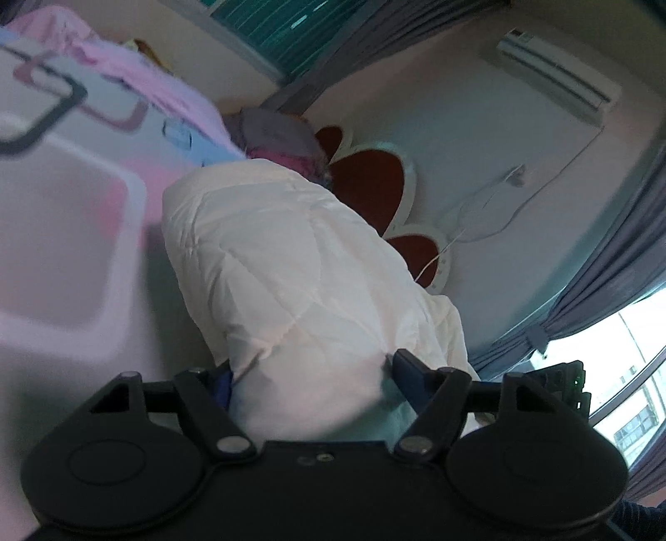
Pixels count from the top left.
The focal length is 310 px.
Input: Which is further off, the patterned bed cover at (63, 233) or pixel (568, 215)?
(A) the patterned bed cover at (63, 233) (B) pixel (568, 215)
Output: B
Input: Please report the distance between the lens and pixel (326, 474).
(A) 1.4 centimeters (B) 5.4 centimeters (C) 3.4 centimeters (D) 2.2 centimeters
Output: B
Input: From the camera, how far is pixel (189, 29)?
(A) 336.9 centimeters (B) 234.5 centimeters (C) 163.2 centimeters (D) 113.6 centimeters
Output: D
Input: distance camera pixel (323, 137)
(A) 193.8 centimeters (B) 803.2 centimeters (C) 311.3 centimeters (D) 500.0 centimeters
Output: A
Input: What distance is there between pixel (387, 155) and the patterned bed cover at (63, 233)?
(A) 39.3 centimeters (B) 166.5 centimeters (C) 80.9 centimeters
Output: B
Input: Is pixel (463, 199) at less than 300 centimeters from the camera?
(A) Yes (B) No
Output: A
